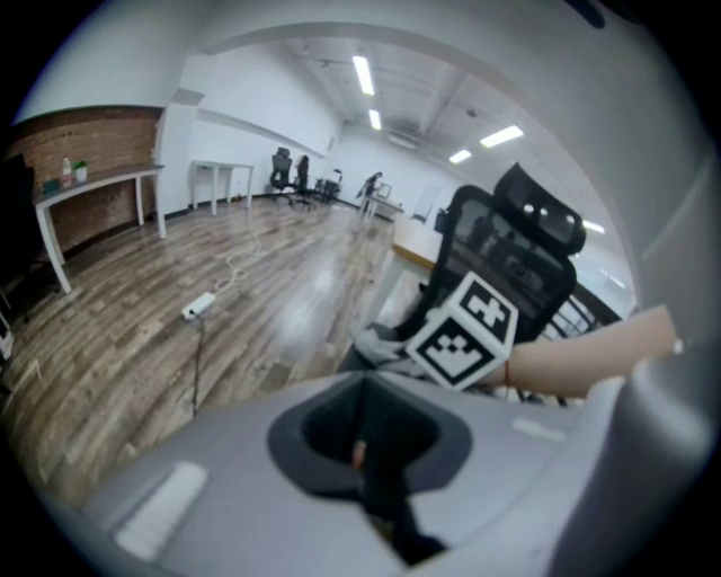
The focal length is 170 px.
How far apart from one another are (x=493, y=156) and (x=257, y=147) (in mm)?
5407

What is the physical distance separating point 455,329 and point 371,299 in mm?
1426

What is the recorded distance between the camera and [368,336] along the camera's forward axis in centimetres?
29.8

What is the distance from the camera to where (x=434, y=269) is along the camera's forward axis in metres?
0.441

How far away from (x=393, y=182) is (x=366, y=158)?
1234mm

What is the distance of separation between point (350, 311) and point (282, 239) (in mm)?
1328

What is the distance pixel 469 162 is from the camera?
3896mm

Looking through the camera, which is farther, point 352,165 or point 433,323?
point 352,165

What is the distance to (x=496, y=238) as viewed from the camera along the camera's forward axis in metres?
0.388

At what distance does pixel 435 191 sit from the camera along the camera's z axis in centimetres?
413.7

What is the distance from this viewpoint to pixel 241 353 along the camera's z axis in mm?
748

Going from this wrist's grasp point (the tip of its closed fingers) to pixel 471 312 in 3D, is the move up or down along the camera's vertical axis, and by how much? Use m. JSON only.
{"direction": "up", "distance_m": 0.035}

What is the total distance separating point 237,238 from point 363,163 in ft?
16.900

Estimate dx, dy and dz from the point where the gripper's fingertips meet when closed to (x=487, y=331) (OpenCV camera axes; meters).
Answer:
(0.091, -0.020, 0.004)

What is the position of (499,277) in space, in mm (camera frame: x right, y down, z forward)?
(394, -34, 406)

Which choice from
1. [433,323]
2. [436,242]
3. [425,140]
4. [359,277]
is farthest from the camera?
[425,140]

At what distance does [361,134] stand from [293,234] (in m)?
5.142

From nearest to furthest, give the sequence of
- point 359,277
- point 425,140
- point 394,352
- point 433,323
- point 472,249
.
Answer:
1. point 433,323
2. point 394,352
3. point 472,249
4. point 359,277
5. point 425,140

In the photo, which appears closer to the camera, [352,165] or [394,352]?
[394,352]

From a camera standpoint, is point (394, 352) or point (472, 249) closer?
point (394, 352)

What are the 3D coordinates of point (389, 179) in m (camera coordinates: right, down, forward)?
(0.900, -3.648, 4.981)

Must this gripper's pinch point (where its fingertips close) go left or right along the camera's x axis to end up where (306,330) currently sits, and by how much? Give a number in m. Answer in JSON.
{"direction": "left", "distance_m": 0.358}

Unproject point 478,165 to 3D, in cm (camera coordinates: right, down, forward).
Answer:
(343.2, -369.3, 373.3)

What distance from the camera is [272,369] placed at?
754mm

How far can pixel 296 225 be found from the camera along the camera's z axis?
7.982ft

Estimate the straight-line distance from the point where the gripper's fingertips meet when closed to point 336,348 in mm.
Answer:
955

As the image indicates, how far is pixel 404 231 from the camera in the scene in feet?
2.419
